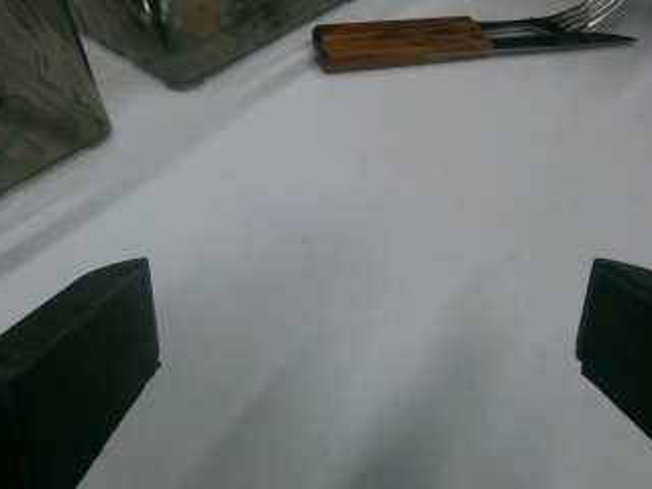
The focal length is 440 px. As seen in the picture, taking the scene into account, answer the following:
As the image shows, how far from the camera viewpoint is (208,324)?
0.462 feet

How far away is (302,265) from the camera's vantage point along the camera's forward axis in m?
0.16

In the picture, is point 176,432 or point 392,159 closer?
point 176,432

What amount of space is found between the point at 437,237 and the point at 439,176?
0.111 feet

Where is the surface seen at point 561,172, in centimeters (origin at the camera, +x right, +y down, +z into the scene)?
(10.7, -3.3, 19.9)

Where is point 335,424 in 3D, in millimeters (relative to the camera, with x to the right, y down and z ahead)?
(3, 51, 126)

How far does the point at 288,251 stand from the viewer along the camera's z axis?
160 millimetres

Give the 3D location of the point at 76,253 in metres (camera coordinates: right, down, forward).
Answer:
(-0.086, 0.003, 0.152)

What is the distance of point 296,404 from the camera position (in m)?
0.13

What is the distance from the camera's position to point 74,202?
166 millimetres

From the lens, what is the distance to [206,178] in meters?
0.18

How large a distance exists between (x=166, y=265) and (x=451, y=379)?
0.10 m

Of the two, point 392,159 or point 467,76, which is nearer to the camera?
point 392,159

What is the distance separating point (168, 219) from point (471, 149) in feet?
0.45

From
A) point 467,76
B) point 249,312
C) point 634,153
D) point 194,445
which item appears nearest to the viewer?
point 194,445

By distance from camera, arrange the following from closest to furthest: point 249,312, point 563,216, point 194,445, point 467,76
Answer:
point 194,445
point 249,312
point 563,216
point 467,76

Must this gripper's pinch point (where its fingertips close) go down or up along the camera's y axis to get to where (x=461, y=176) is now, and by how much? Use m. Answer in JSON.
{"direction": "up", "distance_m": 0.037}

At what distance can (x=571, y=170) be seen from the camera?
20.1 cm

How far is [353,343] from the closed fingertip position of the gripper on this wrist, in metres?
0.04

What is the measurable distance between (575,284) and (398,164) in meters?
0.08

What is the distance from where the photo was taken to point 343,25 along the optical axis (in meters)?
0.24

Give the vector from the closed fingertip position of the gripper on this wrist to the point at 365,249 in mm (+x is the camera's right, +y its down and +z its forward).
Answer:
(5, -6, 51)

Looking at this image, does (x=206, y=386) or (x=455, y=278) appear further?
(x=455, y=278)

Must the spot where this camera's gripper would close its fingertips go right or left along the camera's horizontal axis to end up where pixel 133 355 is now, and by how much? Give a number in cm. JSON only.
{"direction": "left", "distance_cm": 4.4}

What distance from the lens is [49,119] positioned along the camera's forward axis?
0.529 ft

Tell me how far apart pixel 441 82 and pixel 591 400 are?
167 mm

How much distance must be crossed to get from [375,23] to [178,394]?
0.21 m
